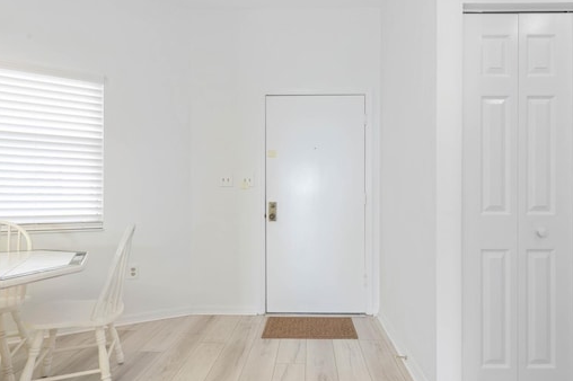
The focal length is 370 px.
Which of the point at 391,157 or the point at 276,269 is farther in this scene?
the point at 276,269

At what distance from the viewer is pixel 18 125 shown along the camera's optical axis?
2.82m

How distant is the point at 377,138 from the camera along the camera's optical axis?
331cm

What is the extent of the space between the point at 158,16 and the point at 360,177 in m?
2.29

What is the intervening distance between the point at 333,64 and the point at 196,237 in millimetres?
2008

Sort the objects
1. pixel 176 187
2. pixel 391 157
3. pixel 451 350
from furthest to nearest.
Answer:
1. pixel 176 187
2. pixel 391 157
3. pixel 451 350

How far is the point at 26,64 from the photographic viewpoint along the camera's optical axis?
2.83 meters

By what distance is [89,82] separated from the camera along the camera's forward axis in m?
3.06

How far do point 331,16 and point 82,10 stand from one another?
6.81 ft

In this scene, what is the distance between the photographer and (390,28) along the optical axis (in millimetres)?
2920

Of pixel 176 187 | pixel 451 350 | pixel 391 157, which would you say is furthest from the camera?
pixel 176 187

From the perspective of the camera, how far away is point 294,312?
3.29 metres

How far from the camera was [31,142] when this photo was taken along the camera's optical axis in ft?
9.37

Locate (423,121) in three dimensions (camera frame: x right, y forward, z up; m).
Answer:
(0.75, 1.99, 0.38)

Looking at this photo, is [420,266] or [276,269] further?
[276,269]

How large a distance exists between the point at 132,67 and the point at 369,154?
86.5 inches

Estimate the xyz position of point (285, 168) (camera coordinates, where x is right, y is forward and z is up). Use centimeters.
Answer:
(0, 336, 20)

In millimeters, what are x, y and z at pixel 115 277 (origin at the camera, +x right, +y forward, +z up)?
(-947, 2050, -487)

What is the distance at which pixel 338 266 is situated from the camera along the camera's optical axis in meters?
3.29

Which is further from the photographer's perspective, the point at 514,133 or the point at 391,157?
the point at 391,157

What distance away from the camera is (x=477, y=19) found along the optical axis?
1817mm

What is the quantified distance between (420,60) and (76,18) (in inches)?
106

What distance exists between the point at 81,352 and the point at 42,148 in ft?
5.10
